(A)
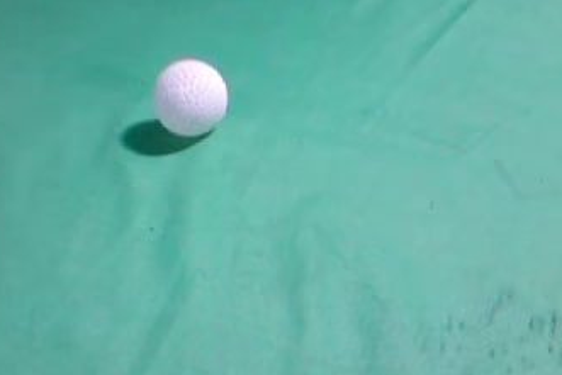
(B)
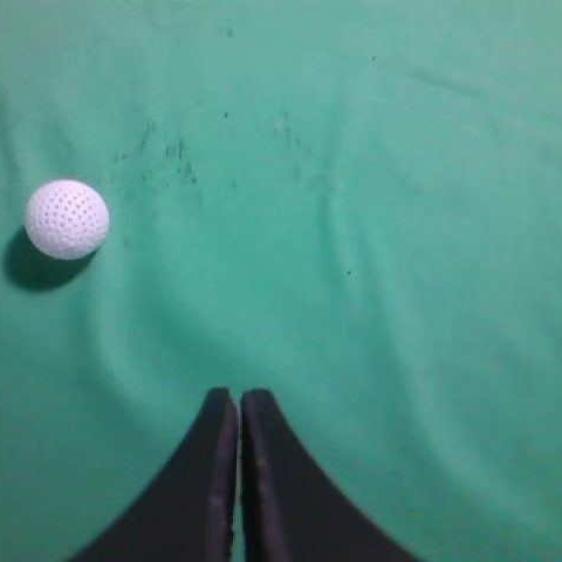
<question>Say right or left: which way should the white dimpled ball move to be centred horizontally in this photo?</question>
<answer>right</answer>
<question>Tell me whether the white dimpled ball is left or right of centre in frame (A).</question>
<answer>left</answer>
